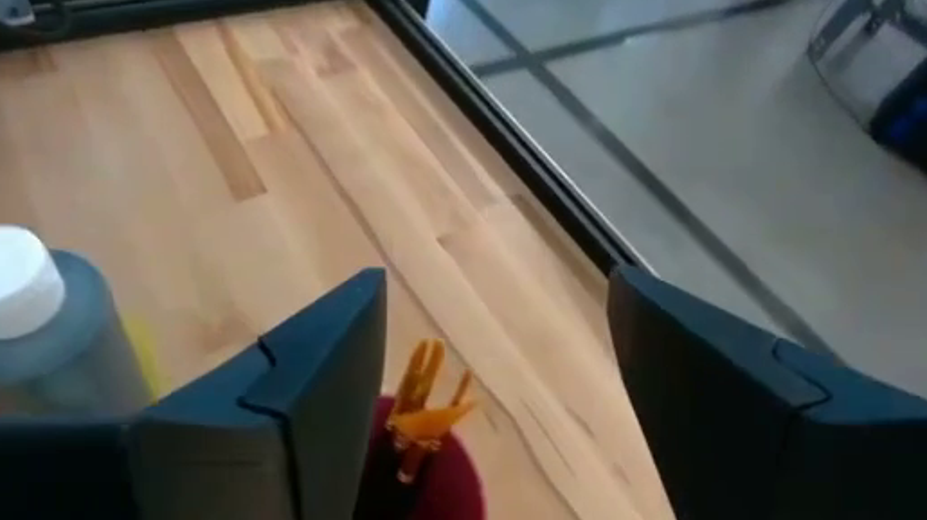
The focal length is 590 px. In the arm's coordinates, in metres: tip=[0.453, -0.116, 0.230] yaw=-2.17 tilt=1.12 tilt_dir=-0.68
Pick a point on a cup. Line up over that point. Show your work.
Cup: pixel (422, 481)
Going straight down, the gripper lands at: (420, 502)
Error right in the image ≈ 0.000 m
Error up in the image ≈ 0.006 m
Image right, in the arm's axes = (cos(yaw), sin(yaw)) = (cos(-2.17), sin(-2.17)) = (-0.564, -0.826)
Image up, in the arm's axes = (-sin(yaw), cos(yaw)) = (0.826, -0.564)
Move = error right × image right + error up × image up = 0.000 × (-0.564, -0.826) + 0.006 × (0.826, -0.564) = (0.005, -0.003) m
Target = tip + move = (0.453, -0.116) + (0.005, -0.003) = (0.458, -0.119) m
Length of the move = √(0.005² + (-0.003)²) = 0.006 m
Lined up before the move (within 0.02 m)? 0.006 < 0.02, so yes
